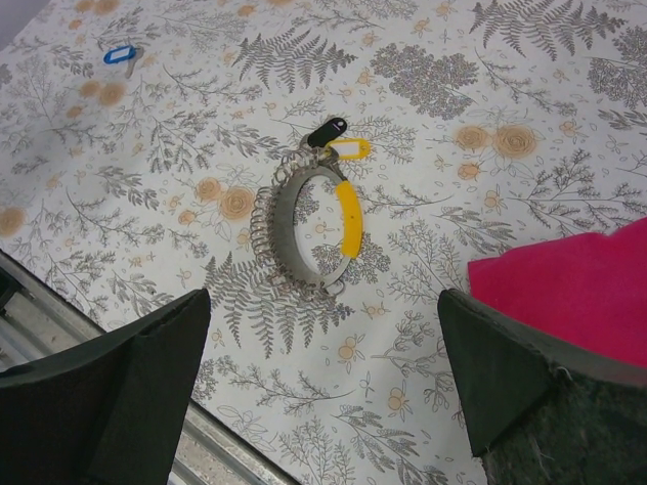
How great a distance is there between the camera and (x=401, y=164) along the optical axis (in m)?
0.407

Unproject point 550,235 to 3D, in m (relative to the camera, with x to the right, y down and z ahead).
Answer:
(0.202, -0.006, 0.352)

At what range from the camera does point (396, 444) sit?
316 mm

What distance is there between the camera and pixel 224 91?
0.490 meters

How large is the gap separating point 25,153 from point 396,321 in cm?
51.5

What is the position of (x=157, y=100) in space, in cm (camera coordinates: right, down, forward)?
(-21.0, -17.9, 50.7)

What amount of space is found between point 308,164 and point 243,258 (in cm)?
12.0

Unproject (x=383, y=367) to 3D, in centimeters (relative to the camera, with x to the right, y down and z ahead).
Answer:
(5.1, 10.7, 33.9)

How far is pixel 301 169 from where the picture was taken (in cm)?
41.8

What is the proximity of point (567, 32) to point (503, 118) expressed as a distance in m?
0.131

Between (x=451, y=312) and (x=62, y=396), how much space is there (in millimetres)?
112

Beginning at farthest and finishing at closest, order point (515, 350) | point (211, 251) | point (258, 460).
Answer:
point (211, 251)
point (258, 460)
point (515, 350)

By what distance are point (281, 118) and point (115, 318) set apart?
0.914 feet

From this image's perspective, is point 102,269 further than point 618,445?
Yes

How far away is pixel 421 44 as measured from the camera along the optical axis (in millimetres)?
458

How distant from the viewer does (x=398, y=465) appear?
31.0cm

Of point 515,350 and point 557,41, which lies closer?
point 515,350

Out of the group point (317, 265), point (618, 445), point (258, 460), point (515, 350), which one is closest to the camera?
point (618, 445)

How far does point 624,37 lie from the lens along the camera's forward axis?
411 mm

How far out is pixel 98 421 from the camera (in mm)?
78

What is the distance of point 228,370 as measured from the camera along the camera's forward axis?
1.194ft

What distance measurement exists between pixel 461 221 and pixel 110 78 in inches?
19.34

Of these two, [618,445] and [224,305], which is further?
[224,305]
